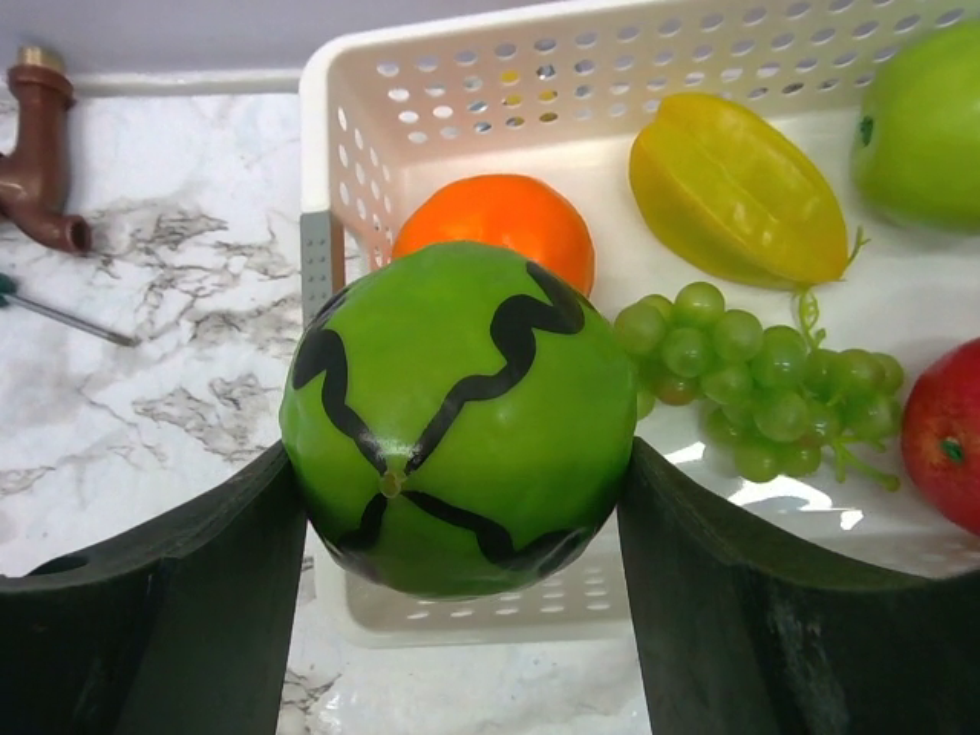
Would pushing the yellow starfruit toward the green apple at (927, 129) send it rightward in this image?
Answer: Yes
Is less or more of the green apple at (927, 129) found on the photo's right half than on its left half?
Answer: More
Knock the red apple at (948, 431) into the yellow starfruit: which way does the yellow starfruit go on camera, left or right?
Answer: Left
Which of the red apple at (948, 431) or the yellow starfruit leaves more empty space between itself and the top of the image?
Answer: The red apple
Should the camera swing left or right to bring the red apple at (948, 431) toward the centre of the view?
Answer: Right
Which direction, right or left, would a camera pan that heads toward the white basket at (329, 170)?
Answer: Left
